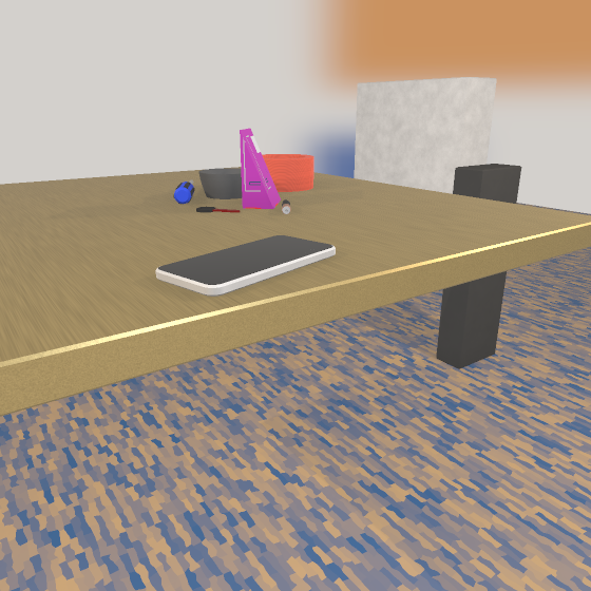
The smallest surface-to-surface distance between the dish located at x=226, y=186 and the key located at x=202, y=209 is 3 inches.
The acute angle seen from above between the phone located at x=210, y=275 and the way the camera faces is 40°.
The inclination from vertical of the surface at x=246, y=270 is 88°.
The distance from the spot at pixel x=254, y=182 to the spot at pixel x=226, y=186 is 3 inches.
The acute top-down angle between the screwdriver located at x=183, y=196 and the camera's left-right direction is 84°.
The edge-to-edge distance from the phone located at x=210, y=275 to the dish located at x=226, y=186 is 10 inches.
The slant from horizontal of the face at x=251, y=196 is 90°.
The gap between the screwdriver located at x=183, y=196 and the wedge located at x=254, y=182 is 3 inches.
